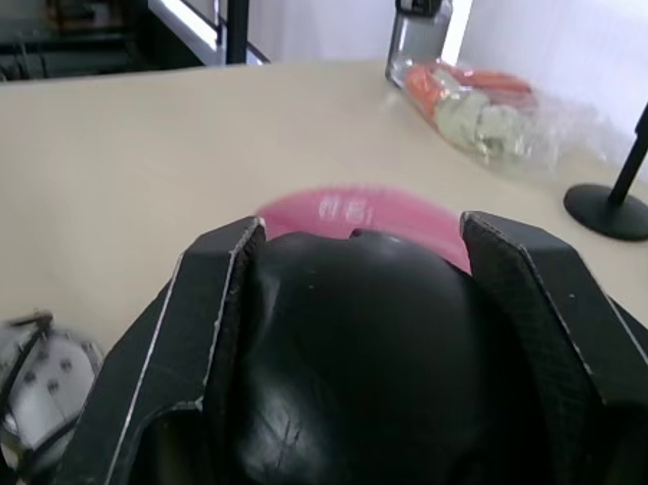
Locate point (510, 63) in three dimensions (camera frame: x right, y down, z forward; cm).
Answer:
(32.2, -30.8, 95.6)

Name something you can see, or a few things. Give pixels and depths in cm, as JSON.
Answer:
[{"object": "black handle", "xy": [352, 360], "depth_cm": 6.7}]

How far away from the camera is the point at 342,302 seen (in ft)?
0.237

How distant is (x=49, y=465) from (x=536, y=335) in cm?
27.4

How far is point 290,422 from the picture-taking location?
0.064 meters

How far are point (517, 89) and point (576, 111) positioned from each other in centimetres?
10.1

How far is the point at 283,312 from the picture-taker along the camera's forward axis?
7.1 cm

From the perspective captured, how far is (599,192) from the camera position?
66.7 cm

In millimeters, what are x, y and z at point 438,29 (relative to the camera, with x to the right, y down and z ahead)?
(171, -316, 817)

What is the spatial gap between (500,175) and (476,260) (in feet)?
2.071

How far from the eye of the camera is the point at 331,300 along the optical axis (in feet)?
0.237

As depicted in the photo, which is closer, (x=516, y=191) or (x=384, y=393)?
(x=384, y=393)

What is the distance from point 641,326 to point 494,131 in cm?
67.2

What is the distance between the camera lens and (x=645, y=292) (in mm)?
552

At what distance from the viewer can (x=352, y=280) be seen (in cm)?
7.5

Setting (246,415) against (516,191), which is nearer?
(246,415)

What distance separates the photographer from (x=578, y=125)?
26.83 inches
